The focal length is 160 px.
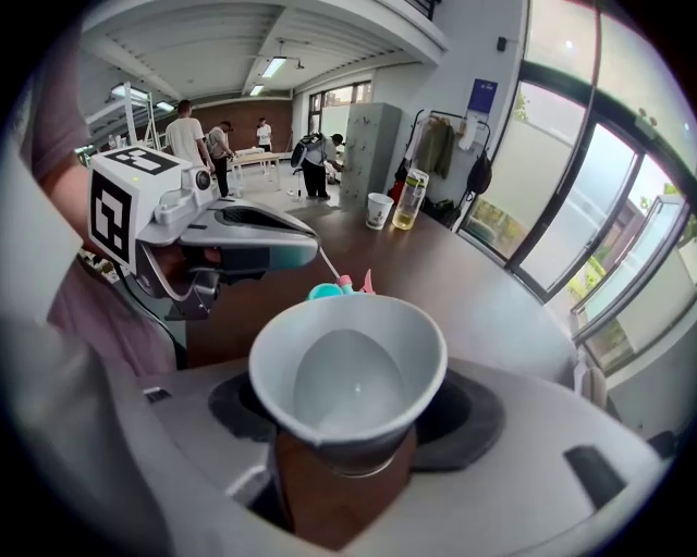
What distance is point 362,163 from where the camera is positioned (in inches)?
104.02

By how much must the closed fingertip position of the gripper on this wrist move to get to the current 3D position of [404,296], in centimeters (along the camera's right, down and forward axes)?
(11.1, -0.4, 20.3)

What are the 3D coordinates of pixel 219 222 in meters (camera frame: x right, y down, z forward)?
(-0.106, -0.039, 0.109)

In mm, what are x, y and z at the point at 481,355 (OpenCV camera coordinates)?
(237, 153, 231)

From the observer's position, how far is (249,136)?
164.85 inches

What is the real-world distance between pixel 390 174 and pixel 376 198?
2824mm

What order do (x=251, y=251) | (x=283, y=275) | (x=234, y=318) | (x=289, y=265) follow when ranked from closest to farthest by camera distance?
(x=251, y=251) < (x=289, y=265) < (x=234, y=318) < (x=283, y=275)

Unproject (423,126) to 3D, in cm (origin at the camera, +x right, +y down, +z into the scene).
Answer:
(89.6, -180.4, 154.5)

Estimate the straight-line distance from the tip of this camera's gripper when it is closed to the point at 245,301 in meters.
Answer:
0.227

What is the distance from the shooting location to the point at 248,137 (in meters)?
4.192

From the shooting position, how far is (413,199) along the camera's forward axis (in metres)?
0.438

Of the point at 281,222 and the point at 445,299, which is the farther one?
the point at 445,299

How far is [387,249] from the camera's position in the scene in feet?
1.346

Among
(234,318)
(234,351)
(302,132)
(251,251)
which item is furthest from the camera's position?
(302,132)

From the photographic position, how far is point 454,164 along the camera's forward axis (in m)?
1.756

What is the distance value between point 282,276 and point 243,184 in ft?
15.307

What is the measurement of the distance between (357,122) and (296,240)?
11.109ft

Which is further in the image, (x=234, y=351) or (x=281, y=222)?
(x=234, y=351)

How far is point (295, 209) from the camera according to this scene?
2.699m

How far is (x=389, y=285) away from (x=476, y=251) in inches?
16.20

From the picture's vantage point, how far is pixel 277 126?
4.411 m

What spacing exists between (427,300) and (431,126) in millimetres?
2294

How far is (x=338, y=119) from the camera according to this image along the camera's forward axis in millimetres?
3431

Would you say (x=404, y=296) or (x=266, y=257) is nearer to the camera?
(x=266, y=257)

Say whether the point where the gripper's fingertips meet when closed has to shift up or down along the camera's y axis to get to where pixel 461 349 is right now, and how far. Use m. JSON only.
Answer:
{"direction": "down", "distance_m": 0.084}

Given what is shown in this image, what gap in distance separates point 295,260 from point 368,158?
3.049m

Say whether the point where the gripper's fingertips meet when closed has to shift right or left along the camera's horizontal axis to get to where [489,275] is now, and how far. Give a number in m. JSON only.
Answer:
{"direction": "right", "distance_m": 0.420}
